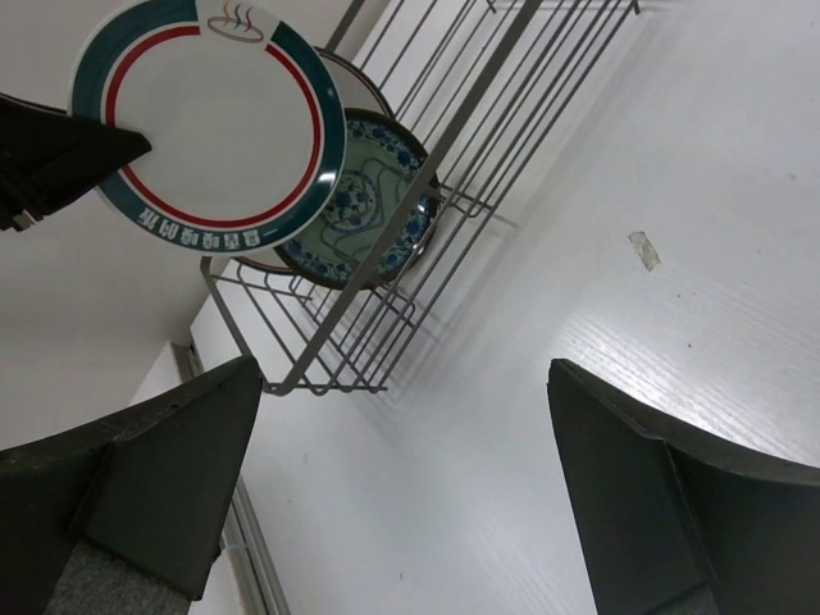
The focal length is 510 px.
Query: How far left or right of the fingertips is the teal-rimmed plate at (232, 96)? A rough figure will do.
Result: I'd say 126 mm to the left.
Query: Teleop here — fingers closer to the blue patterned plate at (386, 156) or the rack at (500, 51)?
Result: The closer one is the rack.
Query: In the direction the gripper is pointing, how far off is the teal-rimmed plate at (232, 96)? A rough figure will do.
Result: About 248 mm along the axis.
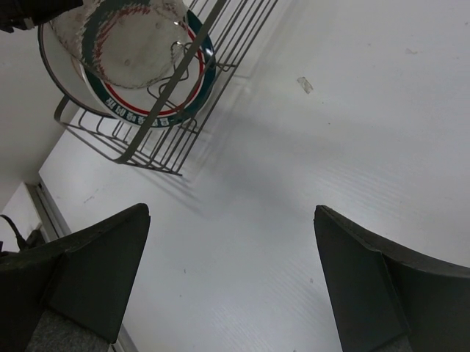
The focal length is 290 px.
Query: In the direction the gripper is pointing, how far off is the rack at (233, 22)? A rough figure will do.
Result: About 407 mm along the axis.
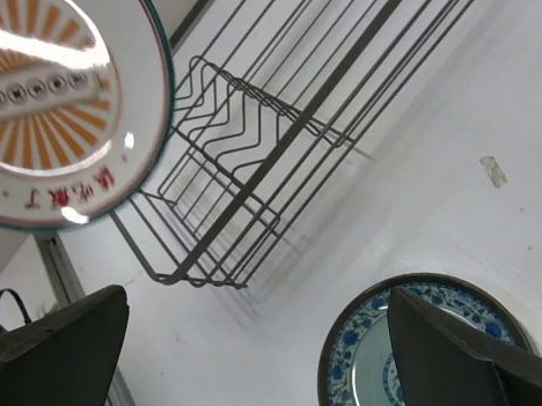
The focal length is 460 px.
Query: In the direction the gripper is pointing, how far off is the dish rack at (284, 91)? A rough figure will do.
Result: About 387 mm along the axis.
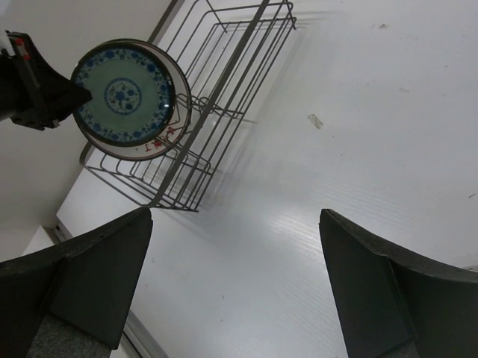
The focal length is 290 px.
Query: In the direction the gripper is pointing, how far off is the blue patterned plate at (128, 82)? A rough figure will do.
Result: About 294 mm along the axis.
